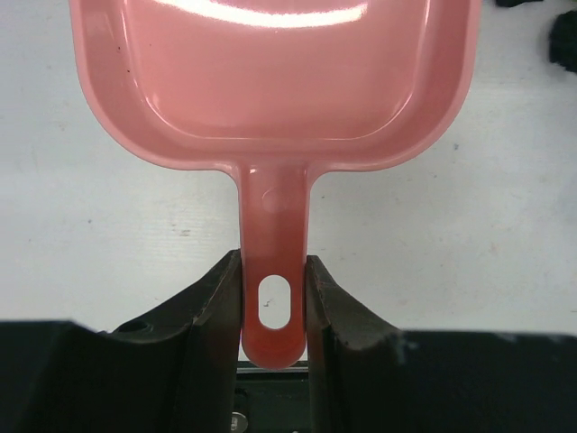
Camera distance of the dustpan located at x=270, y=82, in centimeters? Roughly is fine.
Approximately 14 cm.
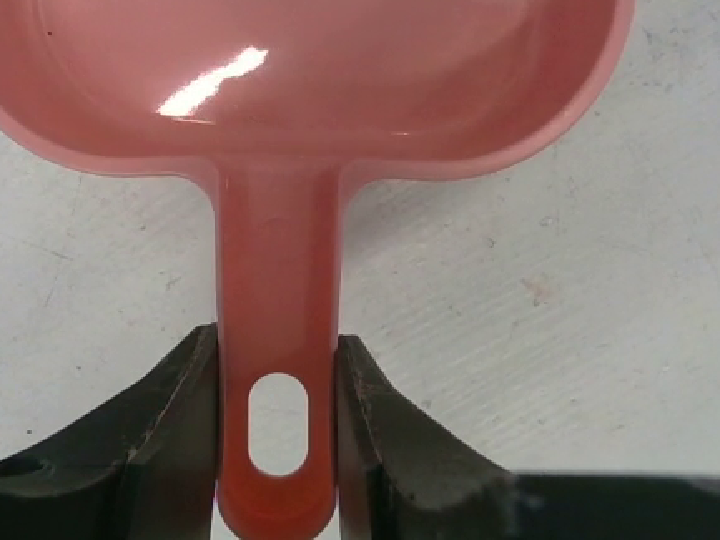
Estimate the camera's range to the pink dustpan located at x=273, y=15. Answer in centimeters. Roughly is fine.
Depth: 16 cm.
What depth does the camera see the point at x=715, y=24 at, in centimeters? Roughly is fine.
I'd estimate 18 cm.
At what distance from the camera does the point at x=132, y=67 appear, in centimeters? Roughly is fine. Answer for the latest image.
The point at x=132, y=67 sits about 15 cm away.
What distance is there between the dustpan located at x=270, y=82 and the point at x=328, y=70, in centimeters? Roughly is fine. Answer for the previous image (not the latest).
~2 cm
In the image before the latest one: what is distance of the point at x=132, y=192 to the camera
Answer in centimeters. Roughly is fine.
I'd say 31 cm.
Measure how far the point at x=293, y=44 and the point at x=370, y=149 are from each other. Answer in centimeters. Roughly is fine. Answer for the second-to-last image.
I get 5 cm.
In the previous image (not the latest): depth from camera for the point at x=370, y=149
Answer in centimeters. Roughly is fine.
Estimated at 14 cm.
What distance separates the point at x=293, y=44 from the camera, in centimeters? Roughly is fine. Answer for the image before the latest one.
Estimated at 14 cm.
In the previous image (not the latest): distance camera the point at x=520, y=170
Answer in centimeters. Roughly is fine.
Approximately 32 cm.
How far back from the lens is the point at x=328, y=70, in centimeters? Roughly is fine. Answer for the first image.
Approximately 14 cm.
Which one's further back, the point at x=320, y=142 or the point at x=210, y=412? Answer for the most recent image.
The point at x=320, y=142, I'd say.
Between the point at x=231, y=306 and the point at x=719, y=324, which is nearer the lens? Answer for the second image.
The point at x=231, y=306, I think.
